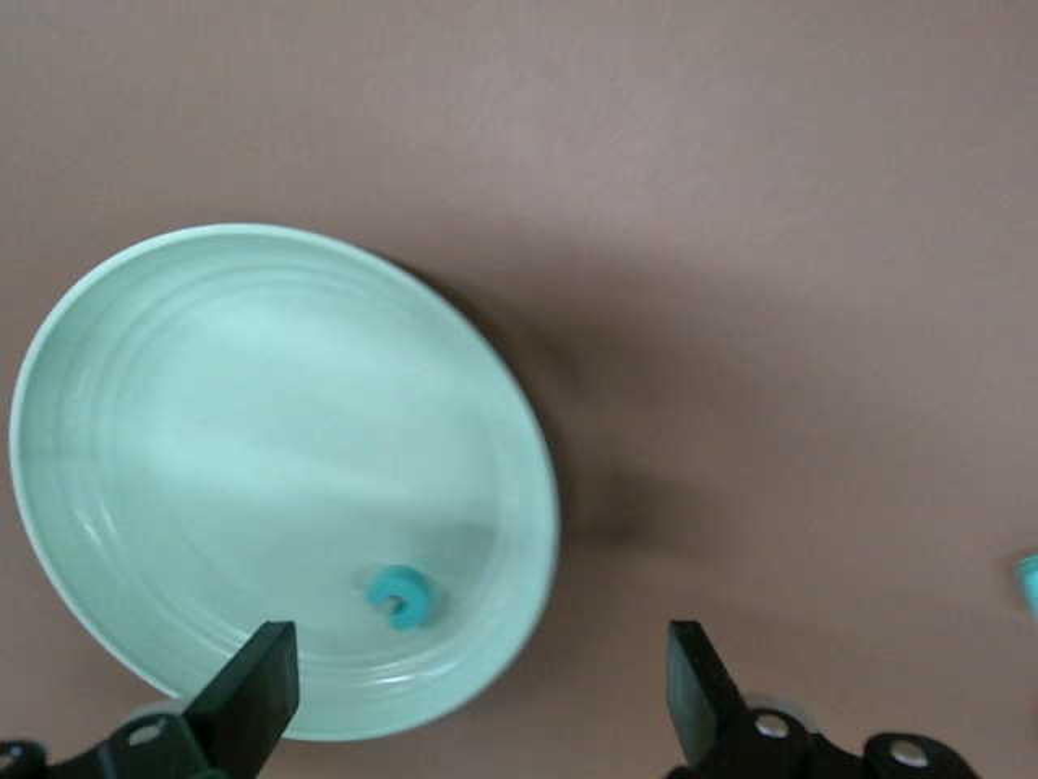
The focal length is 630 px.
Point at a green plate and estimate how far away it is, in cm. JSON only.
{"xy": [197, 325], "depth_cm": 21.9}
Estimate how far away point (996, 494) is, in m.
0.22
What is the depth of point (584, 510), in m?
0.24
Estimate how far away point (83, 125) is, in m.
0.21
